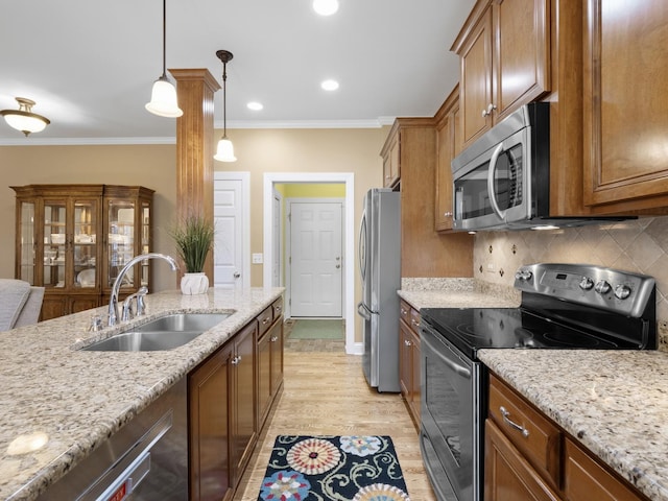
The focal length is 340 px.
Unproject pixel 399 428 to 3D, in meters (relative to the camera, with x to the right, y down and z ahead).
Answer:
(0.43, 1.18, 2.26)

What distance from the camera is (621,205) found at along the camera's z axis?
97 cm

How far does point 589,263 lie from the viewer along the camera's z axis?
146cm

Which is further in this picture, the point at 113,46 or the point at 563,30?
the point at 113,46

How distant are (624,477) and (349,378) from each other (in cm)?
270

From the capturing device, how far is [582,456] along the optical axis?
2.27 feet

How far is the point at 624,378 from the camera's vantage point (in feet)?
2.88

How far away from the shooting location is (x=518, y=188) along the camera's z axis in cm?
126

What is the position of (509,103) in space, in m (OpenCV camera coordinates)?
(0.71, -0.59, 1.37)

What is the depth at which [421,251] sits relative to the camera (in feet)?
8.98

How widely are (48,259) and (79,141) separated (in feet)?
5.10

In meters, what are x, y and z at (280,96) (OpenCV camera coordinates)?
(-0.50, -1.45, 3.20)

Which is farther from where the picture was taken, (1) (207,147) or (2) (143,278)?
(2) (143,278)

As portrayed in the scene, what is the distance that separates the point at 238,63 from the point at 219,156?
72 cm

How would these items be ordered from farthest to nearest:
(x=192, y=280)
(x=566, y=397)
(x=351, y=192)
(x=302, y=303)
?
(x=302, y=303) → (x=351, y=192) → (x=192, y=280) → (x=566, y=397)

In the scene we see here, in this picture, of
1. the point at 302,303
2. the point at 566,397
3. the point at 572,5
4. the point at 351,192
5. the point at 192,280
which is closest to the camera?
the point at 566,397

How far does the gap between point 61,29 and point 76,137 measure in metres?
2.51

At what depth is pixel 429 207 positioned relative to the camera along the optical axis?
8.95 ft

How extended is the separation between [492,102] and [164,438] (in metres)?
1.75

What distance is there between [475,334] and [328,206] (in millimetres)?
4494

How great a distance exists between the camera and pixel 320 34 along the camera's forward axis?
2303mm

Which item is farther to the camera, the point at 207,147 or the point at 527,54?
the point at 207,147

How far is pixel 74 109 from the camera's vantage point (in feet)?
11.6
